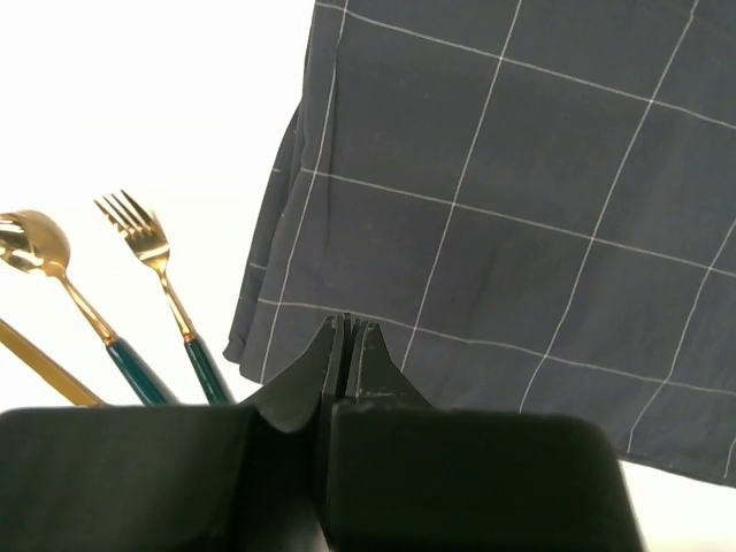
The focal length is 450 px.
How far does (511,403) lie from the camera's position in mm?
335

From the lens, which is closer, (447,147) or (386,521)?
(386,521)

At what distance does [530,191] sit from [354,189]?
11.2cm

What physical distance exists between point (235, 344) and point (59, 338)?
122mm

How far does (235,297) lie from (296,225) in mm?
68

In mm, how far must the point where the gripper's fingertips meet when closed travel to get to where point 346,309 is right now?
159

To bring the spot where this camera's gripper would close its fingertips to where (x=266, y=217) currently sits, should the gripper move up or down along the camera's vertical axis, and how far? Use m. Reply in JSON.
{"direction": "up", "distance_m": 0.056}

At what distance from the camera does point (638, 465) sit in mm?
369

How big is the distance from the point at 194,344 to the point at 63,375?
0.10m

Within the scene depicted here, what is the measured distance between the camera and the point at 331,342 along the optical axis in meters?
0.12

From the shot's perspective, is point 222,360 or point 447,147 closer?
point 447,147

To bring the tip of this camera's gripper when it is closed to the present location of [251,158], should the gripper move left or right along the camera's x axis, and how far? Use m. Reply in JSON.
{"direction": "left", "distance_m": 0.065}

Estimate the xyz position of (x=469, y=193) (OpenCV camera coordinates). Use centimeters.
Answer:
(6.4, -5.5, 28.6)

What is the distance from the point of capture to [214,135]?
0.27 metres

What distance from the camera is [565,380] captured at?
1.082 ft

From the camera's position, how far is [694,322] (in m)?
0.32

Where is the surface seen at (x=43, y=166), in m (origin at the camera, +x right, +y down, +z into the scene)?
(-0.196, -0.069, 0.269)

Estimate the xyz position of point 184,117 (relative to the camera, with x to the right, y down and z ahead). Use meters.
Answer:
(-0.108, -0.095, 0.264)

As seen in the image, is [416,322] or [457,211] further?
[416,322]

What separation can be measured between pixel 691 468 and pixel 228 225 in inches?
16.28

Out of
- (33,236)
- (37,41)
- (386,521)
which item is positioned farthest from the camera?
(33,236)

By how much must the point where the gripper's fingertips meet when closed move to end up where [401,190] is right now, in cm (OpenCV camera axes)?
(2.7, -7.3, 13.3)

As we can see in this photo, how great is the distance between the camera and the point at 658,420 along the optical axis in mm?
347

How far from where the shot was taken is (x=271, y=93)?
0.26 m

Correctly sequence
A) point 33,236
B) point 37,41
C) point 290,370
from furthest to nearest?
point 33,236
point 37,41
point 290,370

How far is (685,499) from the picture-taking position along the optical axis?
392 mm

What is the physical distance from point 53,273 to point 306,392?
0.921 feet
